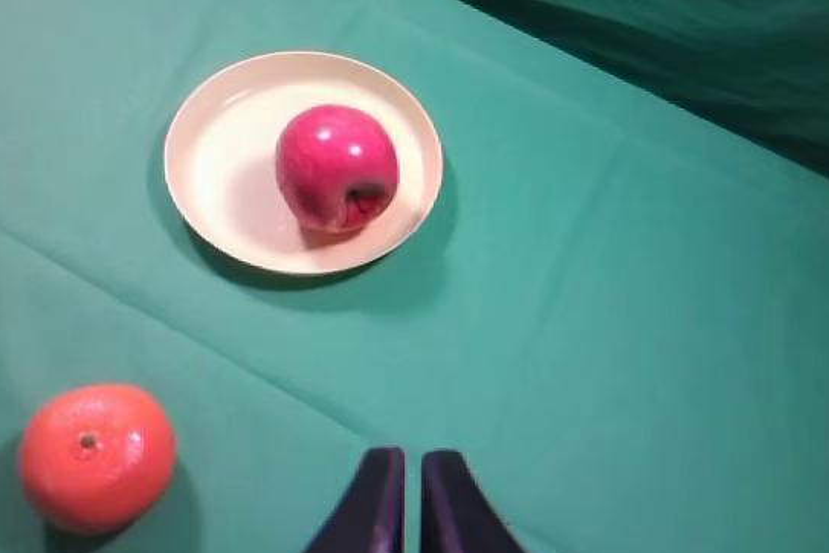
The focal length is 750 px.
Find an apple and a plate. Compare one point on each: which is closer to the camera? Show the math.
Apple: at (336, 167), depth ≈ 43.3 cm
Plate: at (228, 145), depth ≈ 52.3 cm
Depths: 43.3 < 52.3
Closer to the camera: apple
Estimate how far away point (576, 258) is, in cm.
51.6
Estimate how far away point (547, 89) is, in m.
0.585
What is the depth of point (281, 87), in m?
0.551
